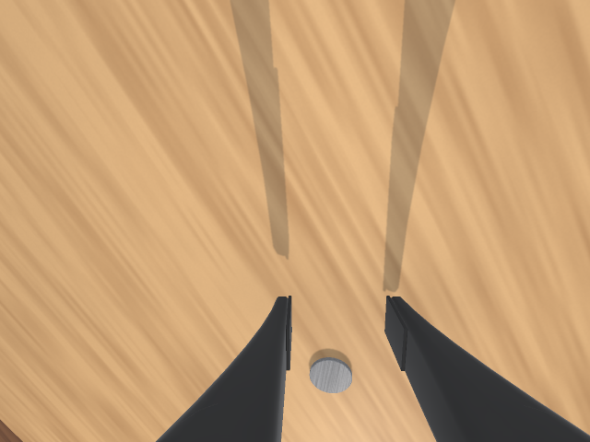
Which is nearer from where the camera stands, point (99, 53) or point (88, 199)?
point (99, 53)

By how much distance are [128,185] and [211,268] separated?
0.044 metres

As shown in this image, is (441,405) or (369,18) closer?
(441,405)

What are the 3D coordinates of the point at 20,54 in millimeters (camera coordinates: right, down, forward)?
(-94, -57, 122)

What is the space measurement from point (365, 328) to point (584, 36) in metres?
0.114

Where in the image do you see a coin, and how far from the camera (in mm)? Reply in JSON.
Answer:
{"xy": [331, 375], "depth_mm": 149}

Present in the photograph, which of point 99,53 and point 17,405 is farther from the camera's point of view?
point 17,405

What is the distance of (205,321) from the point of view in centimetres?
15.2

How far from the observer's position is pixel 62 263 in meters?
0.152

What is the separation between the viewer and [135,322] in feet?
0.519

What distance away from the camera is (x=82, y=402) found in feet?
0.603

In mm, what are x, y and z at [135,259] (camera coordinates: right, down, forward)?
(-65, 16, 146)

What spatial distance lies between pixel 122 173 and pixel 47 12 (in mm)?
55

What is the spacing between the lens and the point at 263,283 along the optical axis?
0.461 ft

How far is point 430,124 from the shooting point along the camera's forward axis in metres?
0.110

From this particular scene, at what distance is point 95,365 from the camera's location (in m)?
0.172

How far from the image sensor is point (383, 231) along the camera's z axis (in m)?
0.125

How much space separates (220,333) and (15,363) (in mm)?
116
